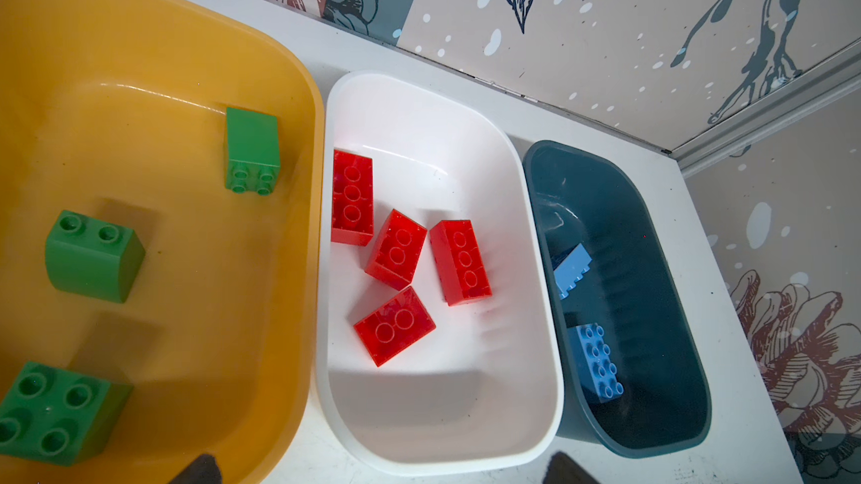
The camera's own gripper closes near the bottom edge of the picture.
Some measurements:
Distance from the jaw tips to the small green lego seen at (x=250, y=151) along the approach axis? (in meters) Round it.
0.17
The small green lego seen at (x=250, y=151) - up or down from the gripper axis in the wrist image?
up
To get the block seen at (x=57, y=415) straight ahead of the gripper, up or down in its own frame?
down
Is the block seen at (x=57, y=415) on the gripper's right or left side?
left
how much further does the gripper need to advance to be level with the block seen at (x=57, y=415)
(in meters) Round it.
0.04
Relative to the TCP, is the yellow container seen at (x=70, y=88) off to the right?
no
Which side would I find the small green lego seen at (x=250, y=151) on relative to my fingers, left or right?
left
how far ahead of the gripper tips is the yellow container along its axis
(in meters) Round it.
0.17
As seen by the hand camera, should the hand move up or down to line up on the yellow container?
up
